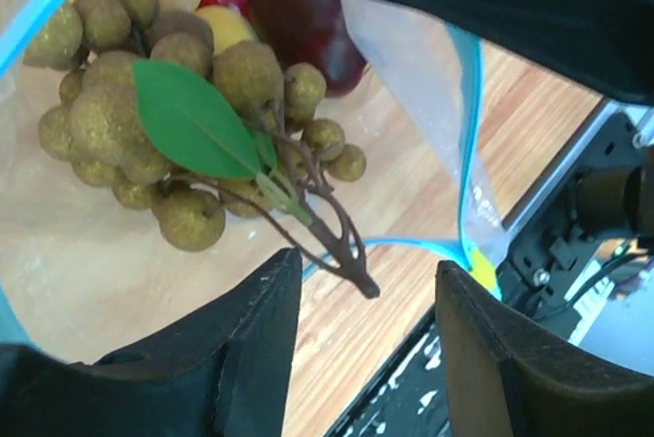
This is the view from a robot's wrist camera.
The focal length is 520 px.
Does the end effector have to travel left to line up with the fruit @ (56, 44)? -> yes
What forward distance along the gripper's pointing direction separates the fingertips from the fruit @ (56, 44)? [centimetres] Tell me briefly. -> 7.2 cm or so.
